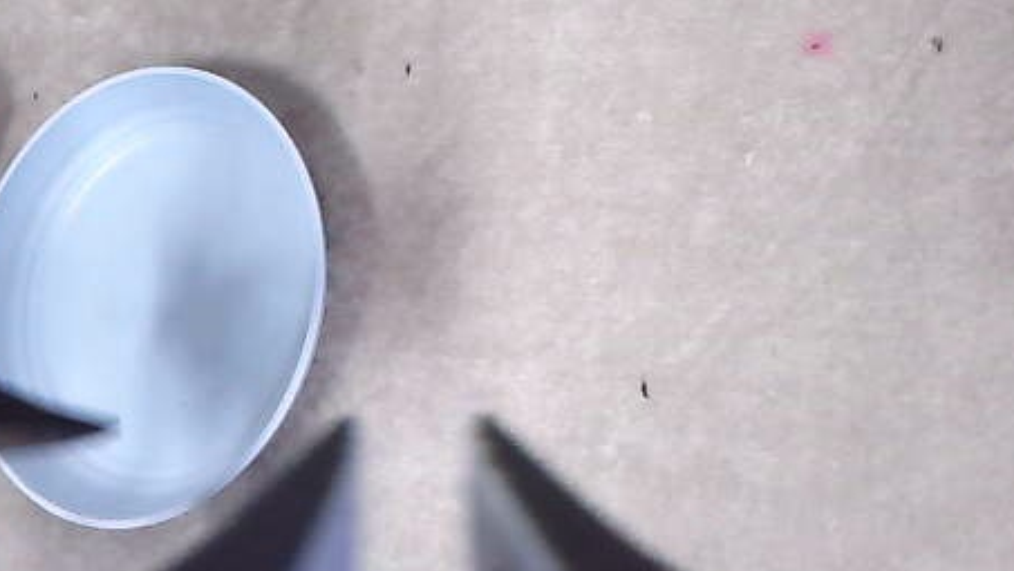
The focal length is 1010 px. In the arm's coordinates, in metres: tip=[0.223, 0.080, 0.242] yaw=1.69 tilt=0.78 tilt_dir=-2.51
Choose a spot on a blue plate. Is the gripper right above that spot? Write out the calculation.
Blue plate: pixel (146, 272)
Going straight down, the gripper lands at: (717, 506)
Gap right in the picture ≈ -0.248 m
Gap up in the picture ≈ 0.106 m
Picture right, in the arm's axes = (cos(yaw), sin(yaw)) = (cos(1.69), sin(1.69)) = (-0.119, 0.993)
Picture up, in the arm's axes = (-sin(yaw), cos(yaw)) = (-0.993, -0.119)
Move = gap right · picture right + gap up · picture up = -0.248 · (-0.119, 0.993) + 0.106 · (-0.993, -0.119) = (-0.076, -0.259) m
Target = tip + move = (0.223, 0.080) + (-0.076, -0.259) = (0.147, -0.179) m
Distance to move = √((-0.076)² + (-0.259)²) = 0.270 m
Lined up (within 0.02 m)? 0.270 ≥ 0.02, so no
